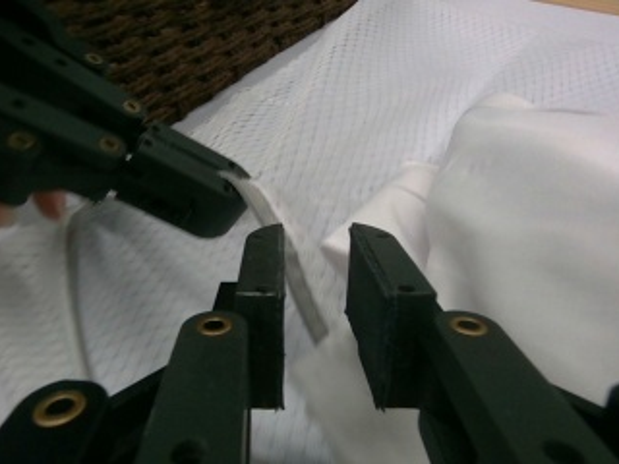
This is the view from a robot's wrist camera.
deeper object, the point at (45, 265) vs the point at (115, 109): The point at (45, 265)
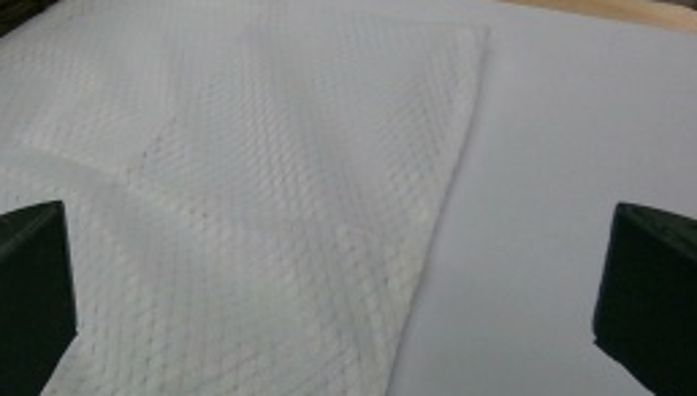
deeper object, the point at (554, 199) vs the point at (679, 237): The point at (554, 199)
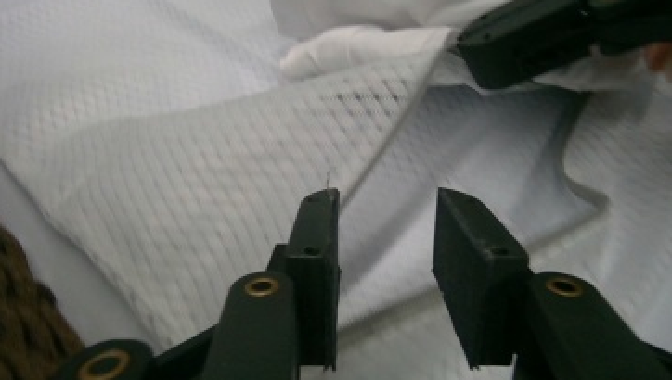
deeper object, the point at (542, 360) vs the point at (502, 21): The point at (502, 21)
